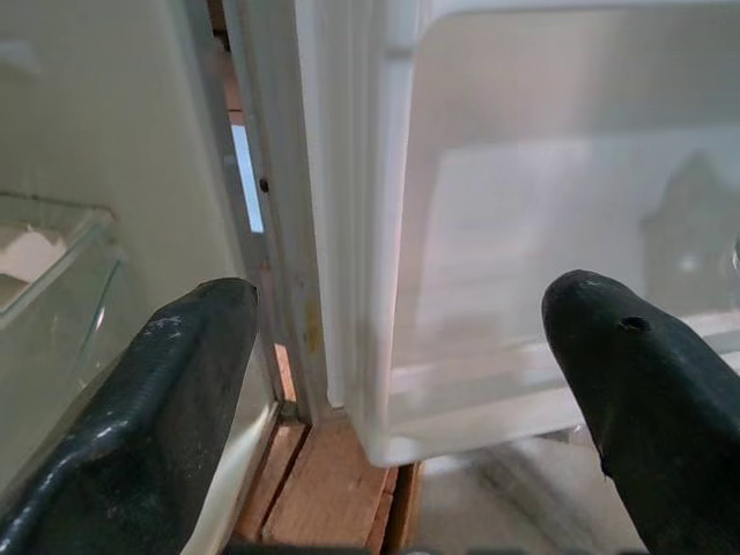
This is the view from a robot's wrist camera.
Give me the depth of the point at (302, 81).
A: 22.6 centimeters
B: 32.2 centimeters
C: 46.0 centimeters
A
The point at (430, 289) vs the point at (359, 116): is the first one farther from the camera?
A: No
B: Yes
B
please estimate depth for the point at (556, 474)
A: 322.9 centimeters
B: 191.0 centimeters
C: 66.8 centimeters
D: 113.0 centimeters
C
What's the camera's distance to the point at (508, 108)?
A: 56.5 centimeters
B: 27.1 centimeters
B
